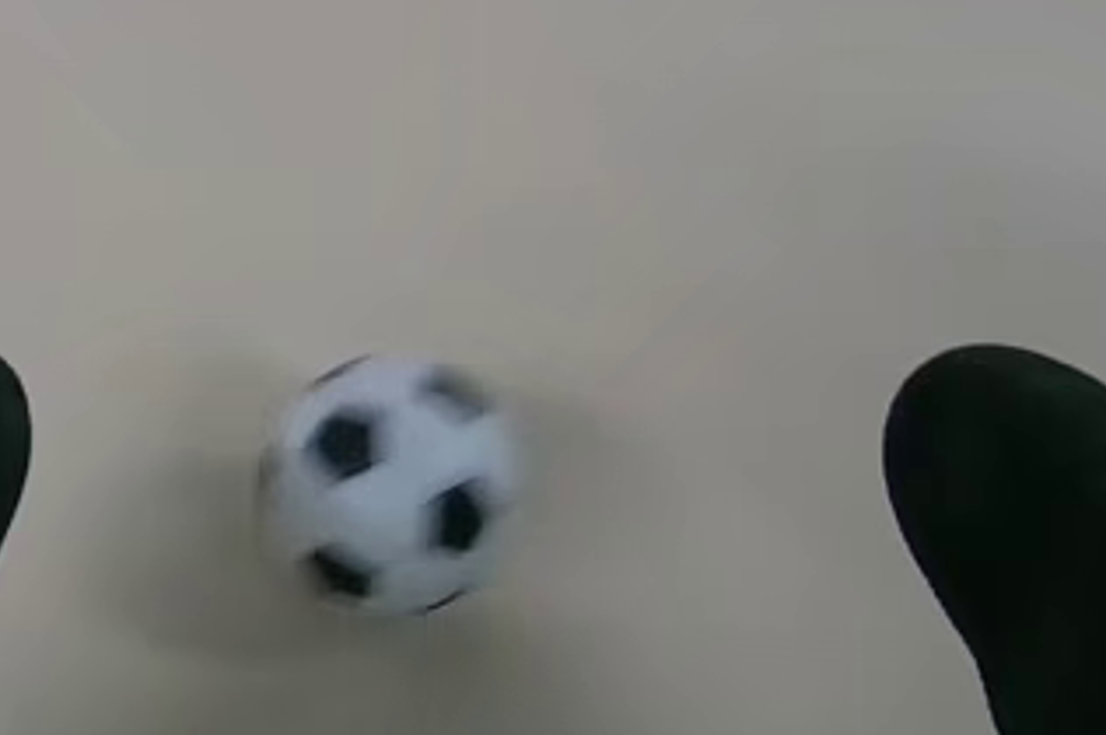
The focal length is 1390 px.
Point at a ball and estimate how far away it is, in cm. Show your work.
Position in the image: (393, 484)
Opposite edges: (340, 604), (436, 363)
Apparent size = sqrt((436 - 340)**2 + (604 - 363)**2) = 259 px
True size ~ 2.3 cm
Distance from the camera = focal length * true size / apparent size = 1390 * 2.3 / 259 = 12.3 cm
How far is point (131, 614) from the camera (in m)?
0.119
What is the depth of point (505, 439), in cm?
12.4
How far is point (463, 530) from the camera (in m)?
0.118
